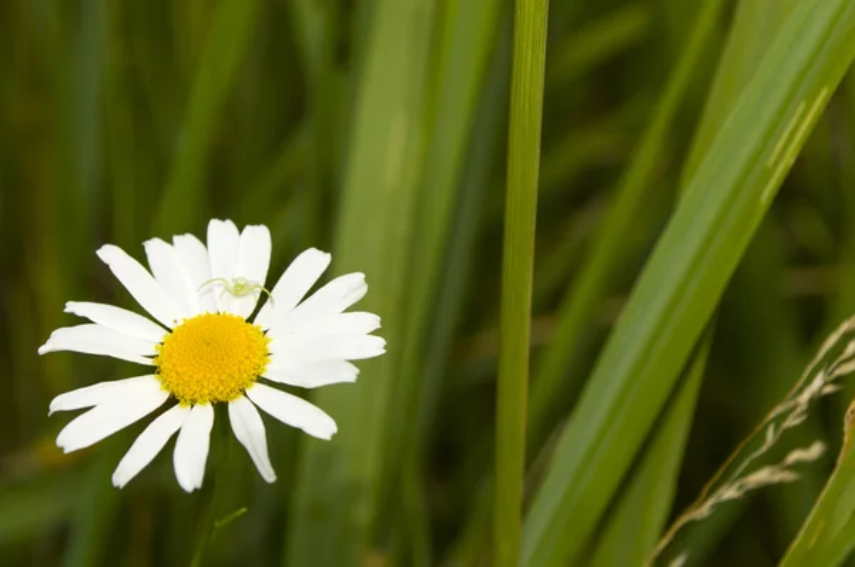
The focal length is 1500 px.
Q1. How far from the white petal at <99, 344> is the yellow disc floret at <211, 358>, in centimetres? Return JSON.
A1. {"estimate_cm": 1.5}

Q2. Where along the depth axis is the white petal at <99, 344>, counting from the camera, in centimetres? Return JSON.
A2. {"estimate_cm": 18.8}

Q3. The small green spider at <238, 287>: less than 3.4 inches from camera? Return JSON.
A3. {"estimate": false}

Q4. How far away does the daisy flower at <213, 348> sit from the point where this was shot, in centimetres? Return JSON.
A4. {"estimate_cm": 18.8}

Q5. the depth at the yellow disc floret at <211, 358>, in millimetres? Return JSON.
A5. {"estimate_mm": 186}

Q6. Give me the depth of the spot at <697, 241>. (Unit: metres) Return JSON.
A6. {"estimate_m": 0.218}

